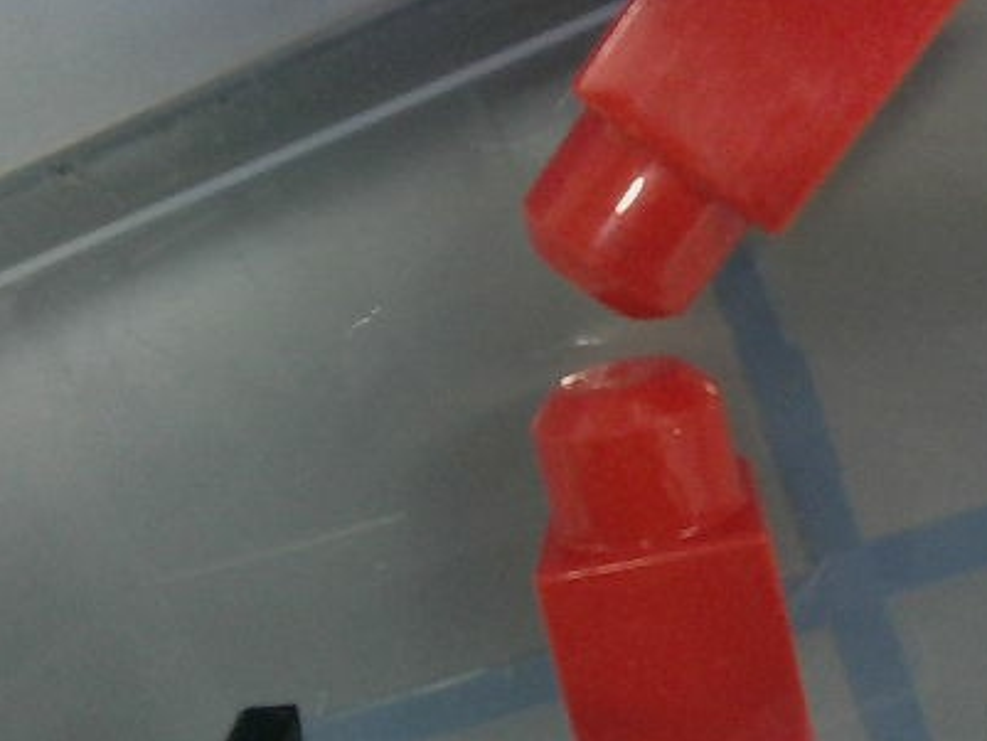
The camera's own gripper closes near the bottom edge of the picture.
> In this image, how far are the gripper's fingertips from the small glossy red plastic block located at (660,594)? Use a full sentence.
Right now, the small glossy red plastic block located at (660,594) is 0.027 meters from the gripper tips.
